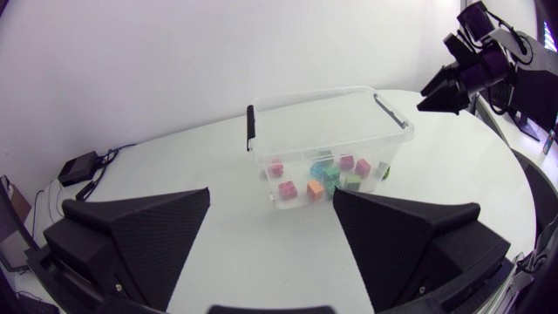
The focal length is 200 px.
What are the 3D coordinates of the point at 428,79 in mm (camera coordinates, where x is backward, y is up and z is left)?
(-849, 369, -931)

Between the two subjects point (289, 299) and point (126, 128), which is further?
point (126, 128)

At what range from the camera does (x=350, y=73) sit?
2.380 ft

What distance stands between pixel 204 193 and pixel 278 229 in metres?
0.301

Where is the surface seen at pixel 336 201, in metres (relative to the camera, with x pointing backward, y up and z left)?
(-0.101, -0.032, -0.036)

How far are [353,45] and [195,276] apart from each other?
85.6cm

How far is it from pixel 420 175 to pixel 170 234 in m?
0.539

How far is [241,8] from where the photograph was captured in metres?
0.496

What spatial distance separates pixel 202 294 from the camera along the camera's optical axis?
0.257 meters

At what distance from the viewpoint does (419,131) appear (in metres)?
0.528

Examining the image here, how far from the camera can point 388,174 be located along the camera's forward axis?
1.330 ft

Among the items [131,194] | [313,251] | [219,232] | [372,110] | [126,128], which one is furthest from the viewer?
[126,128]

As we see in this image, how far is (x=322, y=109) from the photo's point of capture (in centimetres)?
42.7

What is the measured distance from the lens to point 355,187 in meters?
0.372

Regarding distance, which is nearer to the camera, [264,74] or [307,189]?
[307,189]

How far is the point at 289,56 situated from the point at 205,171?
0.459 metres

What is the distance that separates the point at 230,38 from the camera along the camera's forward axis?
54.8 centimetres

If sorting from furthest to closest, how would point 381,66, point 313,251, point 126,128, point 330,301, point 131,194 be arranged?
point 381,66 > point 126,128 > point 131,194 > point 313,251 > point 330,301

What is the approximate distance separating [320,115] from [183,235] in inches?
15.90

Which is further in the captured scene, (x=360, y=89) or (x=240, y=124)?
(x=240, y=124)

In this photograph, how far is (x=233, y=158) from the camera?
535 mm

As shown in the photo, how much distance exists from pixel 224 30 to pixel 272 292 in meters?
0.668

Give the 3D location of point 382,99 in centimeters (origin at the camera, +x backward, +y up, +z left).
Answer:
(-37.1, 9.1, -24.0)
